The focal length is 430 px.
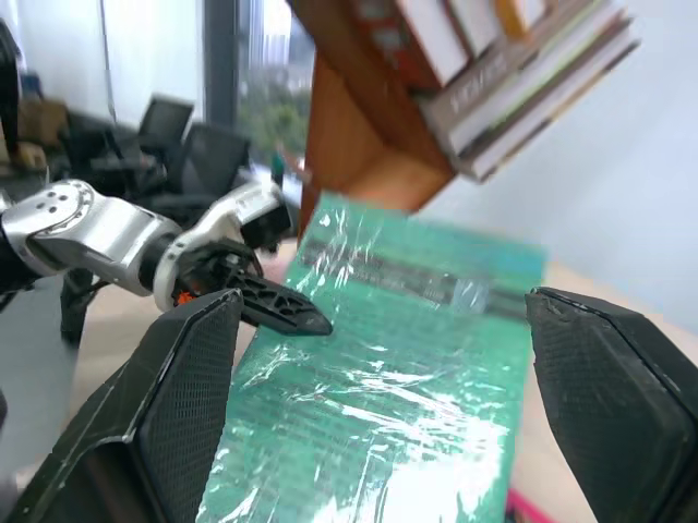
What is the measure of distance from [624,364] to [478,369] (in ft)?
0.54

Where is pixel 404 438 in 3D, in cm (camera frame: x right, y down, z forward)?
(2.9, 8.4, 20.3)

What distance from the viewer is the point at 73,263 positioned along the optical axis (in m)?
0.31

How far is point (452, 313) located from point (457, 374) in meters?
0.04

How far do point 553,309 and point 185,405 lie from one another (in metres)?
0.07

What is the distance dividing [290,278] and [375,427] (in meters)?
0.11

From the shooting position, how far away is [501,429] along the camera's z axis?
20.6 centimetres

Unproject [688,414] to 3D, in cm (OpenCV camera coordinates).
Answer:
(4.5, 2.0, 5.6)

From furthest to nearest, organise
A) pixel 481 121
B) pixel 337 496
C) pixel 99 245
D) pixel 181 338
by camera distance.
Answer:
pixel 481 121 → pixel 99 245 → pixel 337 496 → pixel 181 338

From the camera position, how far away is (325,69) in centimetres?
54.0

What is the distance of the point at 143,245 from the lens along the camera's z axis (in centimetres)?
30.1

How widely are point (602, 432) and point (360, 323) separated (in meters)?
0.18

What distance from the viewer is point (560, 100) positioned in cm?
40.3

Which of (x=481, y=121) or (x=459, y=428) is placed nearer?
(x=459, y=428)

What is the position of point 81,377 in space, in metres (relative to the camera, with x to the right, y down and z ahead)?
(-0.220, 0.098, 0.358)

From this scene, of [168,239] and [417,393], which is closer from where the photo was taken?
[417,393]

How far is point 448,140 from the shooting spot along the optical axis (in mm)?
412

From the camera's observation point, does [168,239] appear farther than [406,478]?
Yes

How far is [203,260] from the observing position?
0.917 ft

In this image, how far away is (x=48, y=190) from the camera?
1.072 ft

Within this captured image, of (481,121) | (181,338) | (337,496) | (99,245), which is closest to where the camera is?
(181,338)

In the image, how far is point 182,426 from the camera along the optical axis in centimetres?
6.8

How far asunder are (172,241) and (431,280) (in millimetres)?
178
